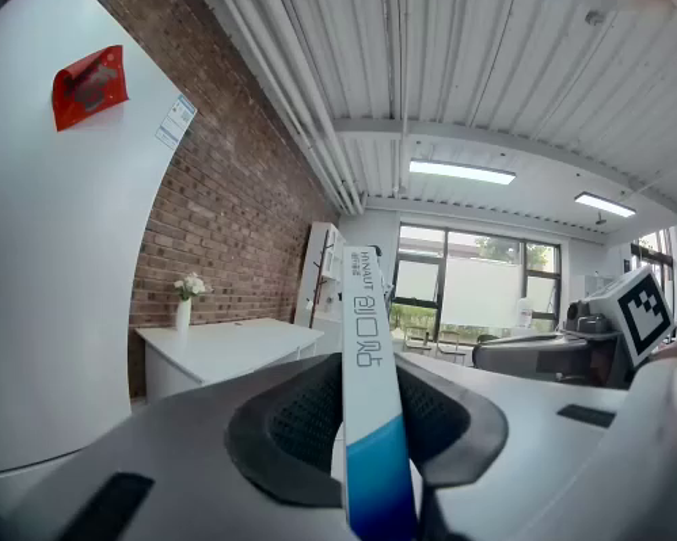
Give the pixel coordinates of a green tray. I can't tell, because I don't see any green tray.
Is point (263, 105) nearer than 2.5 feet to the camera or not? Return a boolean. false
Depth comparison between point (289, 119) and point (501, 214): which is farther? Point (501, 214) is further.
